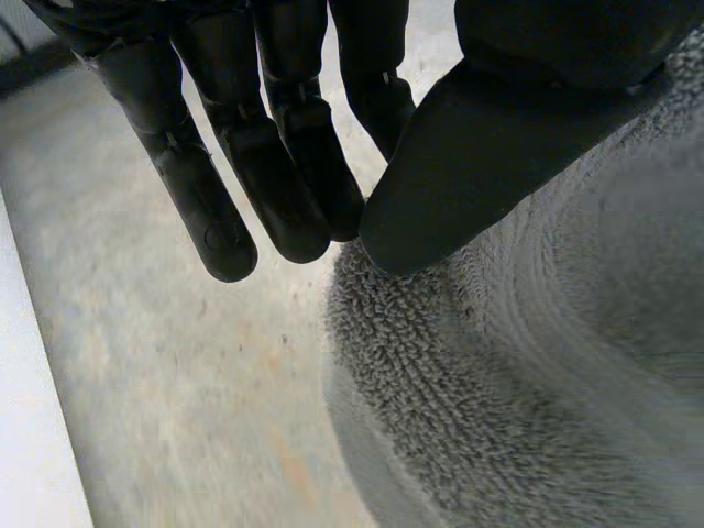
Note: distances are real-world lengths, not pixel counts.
Q1. Find the distance between point column 282, row 474 and point column 83, row 442.
A1. Estimated: 276 millimetres.

Q2. Compute the depth of point column 111, row 473 in camera coordinates.
A2. 529 millimetres.

Q3. How far away does point column 83, row 442 sit from the point where this was shot?
A3. 556 millimetres.

Q4. what is distance between point column 74, row 79 and point column 65, row 218
A4. Around 495 millimetres, point to point.

